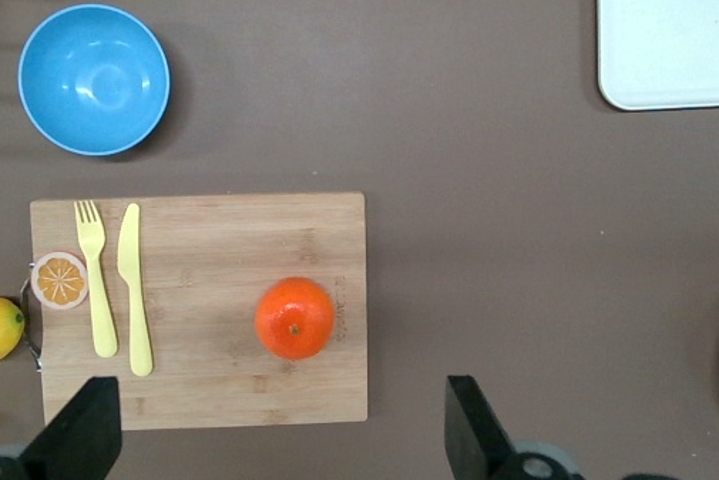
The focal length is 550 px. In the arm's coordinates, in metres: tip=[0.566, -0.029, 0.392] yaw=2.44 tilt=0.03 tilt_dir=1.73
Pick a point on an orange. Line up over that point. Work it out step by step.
Orange: at (294, 316)
Where the gripper would land: (300, 201)
Offset right in the image ~ -0.007 m
Offset up in the image ~ -0.097 m
Image right, in the arm's axes = (cos(yaw), sin(yaw)) = (cos(2.44), sin(2.44)) = (-0.764, 0.645)
Image up, in the arm's axes = (-sin(yaw), cos(yaw)) = (-0.645, -0.764)
Move = offset right * image right + offset up * image up = -0.007 * (-0.764, 0.645) + (-0.097) * (-0.645, -0.764) = (0.068, 0.070) m
New position = tip + move = (0.566, -0.029) + (0.068, 0.070) = (0.634, 0.041) m
Length of the move = sqrt(0.068**2 + 0.070**2) = 0.098 m
Lined up to begin with (within 0.02 m)? 0.098 >= 0.02, so no
